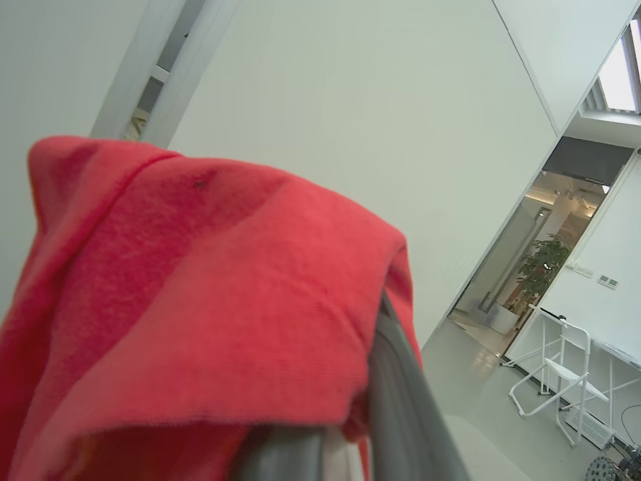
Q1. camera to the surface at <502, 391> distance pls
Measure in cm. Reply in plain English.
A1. It's roughly 237.8 cm from the lens.

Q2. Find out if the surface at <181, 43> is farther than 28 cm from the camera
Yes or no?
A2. Yes.

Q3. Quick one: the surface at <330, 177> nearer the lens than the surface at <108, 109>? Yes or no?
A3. No.

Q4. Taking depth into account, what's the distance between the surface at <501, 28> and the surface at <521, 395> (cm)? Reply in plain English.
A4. They're about 275.2 cm apart.

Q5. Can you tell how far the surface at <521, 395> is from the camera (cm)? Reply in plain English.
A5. Its depth is about 245.3 cm.

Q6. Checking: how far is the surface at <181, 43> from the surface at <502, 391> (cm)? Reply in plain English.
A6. Estimated: 288.9 cm.

